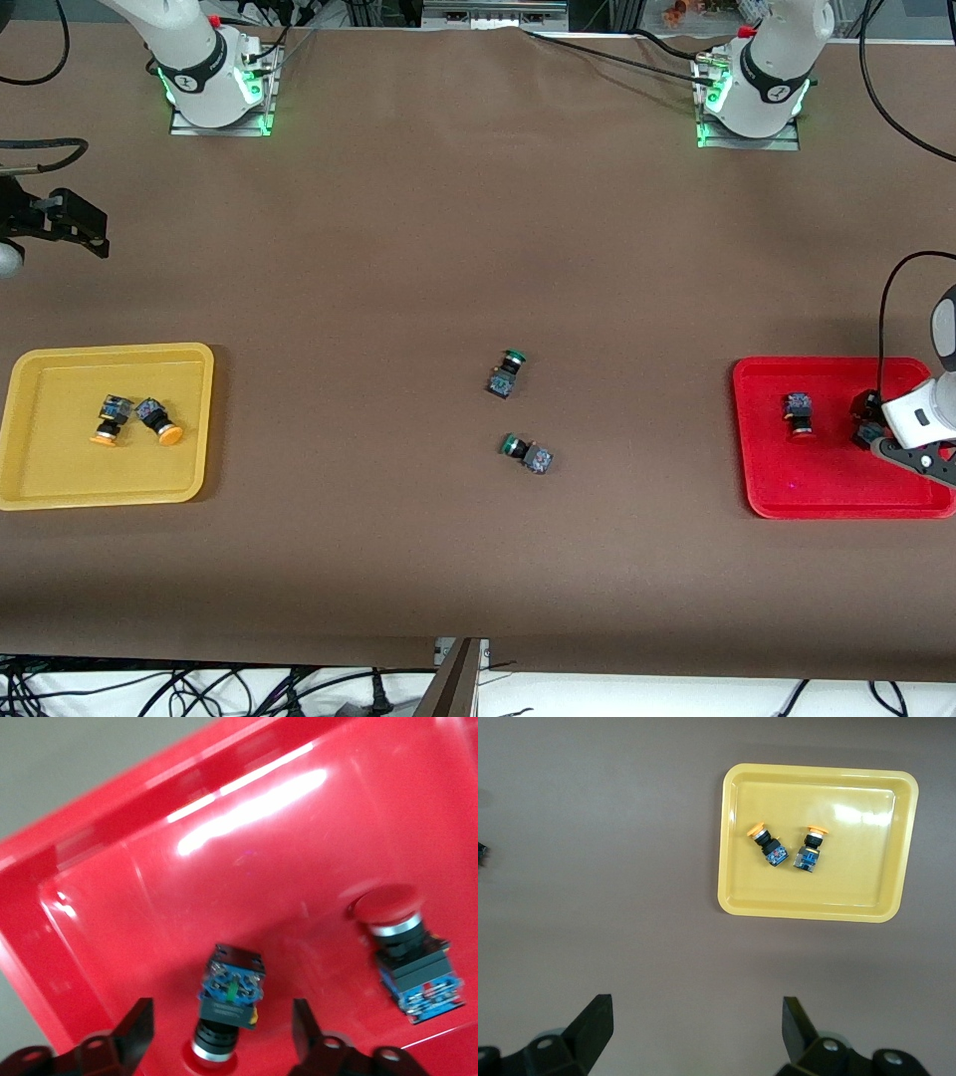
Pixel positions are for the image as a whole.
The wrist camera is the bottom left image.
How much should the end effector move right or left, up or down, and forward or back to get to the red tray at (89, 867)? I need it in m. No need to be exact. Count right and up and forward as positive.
[-0.09, 0.08, 0.03]

